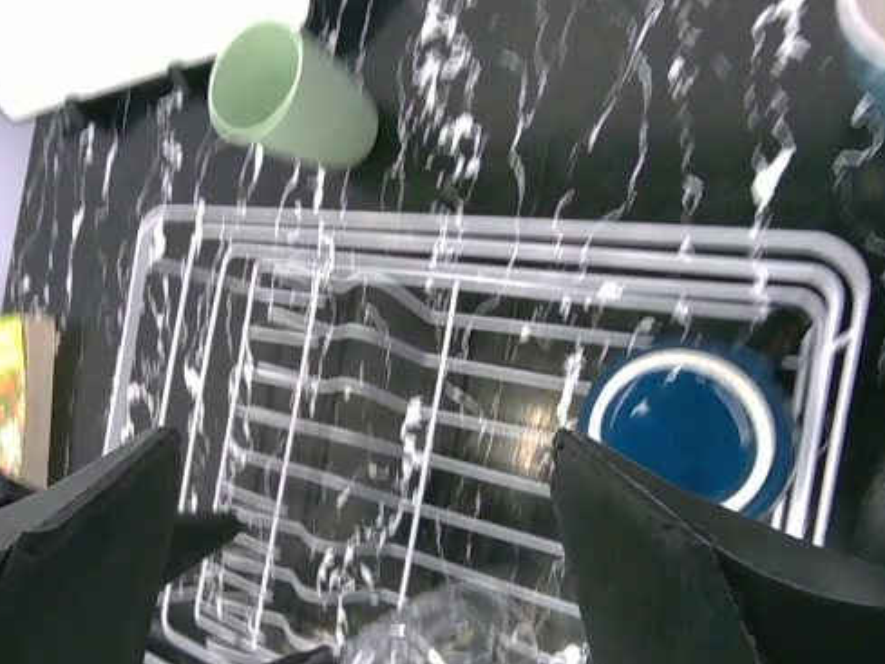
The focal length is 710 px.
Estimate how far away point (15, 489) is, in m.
0.29
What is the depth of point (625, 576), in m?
0.10
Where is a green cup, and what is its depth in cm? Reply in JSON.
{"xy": [295, 111], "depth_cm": 42.6}
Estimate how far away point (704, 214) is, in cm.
38.3
